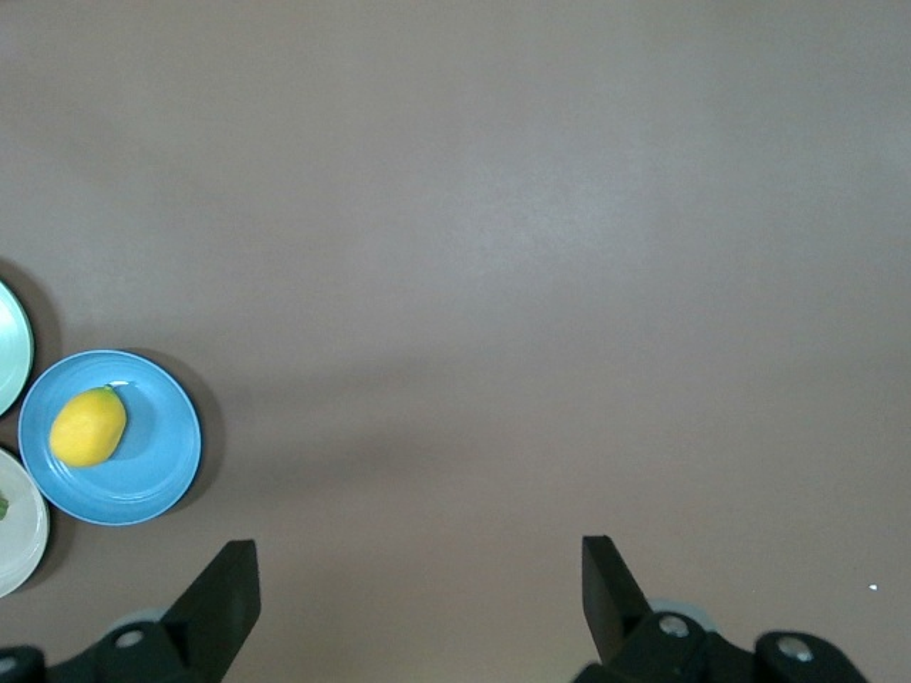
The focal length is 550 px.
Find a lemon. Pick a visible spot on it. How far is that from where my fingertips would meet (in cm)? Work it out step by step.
Where the fingertips would meet: pixel (422, 544), depth ≈ 16.4 cm
Lemon: pixel (87, 430), depth ≈ 56.4 cm
Forward = object depth - fingertip depth = 56.4 - 16.4 = 40.0 cm
Right of the fingertips ≈ -37.3 cm
Down from the fingertips ≈ 3.0 cm
Total distance = sqrt(forward^2 + right^2 + down^2) = sqrt(40.0^2 + (-37.3)^2 + 3.0^2) = 54.8 cm
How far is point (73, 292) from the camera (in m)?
0.60
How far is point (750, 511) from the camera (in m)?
0.64
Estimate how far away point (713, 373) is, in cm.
61.8
